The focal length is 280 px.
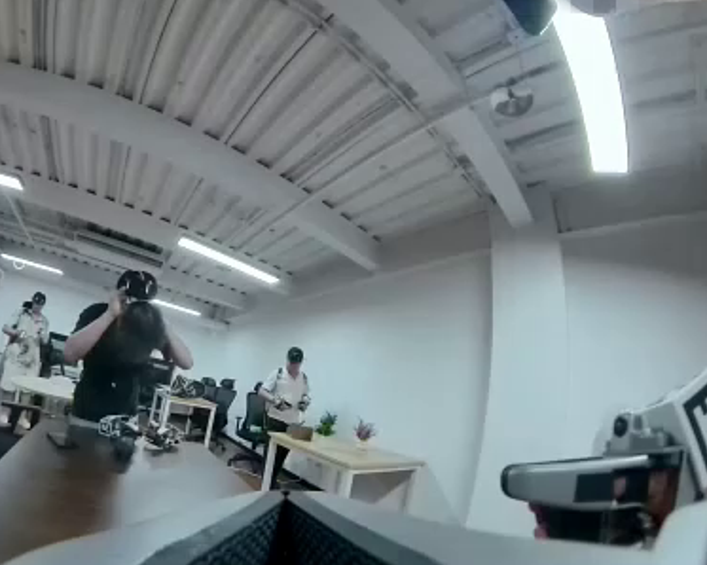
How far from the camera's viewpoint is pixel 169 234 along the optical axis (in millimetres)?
3271

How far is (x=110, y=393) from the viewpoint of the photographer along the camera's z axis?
2.993 ft

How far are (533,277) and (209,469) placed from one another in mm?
2398

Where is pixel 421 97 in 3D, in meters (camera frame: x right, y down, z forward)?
(0.477, -1.200, 1.825)

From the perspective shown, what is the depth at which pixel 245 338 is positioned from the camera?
4.977 m

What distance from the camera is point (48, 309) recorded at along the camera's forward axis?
3.561 m

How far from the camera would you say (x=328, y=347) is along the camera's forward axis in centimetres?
352.6

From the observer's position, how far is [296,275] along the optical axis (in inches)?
175.65

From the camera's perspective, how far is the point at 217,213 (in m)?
3.133

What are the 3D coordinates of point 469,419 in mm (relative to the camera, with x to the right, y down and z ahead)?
(995, 1070, 2183)

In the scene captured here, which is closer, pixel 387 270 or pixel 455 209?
pixel 455 209

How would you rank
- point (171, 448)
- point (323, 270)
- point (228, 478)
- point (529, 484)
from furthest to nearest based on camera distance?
point (323, 270) > point (171, 448) > point (228, 478) > point (529, 484)

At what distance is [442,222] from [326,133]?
4.909 ft

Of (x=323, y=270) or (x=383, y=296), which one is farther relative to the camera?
(x=323, y=270)

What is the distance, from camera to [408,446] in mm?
2387

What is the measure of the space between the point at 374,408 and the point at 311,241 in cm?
210.6

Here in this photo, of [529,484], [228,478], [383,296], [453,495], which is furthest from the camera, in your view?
[383,296]

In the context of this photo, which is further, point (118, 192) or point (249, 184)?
point (118, 192)

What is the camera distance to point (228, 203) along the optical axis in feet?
9.822

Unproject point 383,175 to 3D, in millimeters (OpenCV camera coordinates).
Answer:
(278, -930, 2563)

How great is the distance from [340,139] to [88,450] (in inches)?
97.55

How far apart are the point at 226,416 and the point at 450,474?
3371mm

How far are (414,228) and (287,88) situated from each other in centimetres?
187.7
